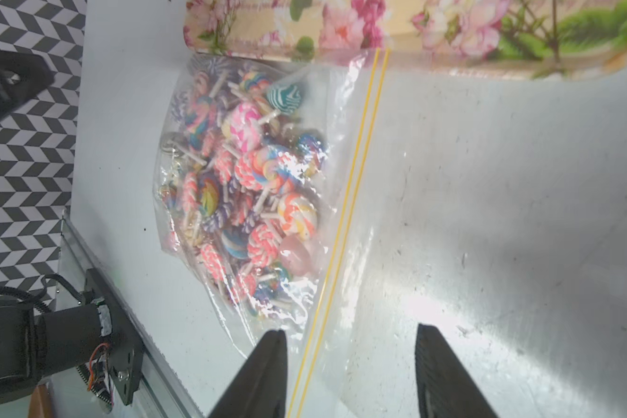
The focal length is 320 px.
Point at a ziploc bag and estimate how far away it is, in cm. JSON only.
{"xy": [257, 141], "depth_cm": 18.4}
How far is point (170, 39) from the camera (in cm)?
31.0
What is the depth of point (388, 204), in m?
0.15
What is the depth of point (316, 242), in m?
0.18
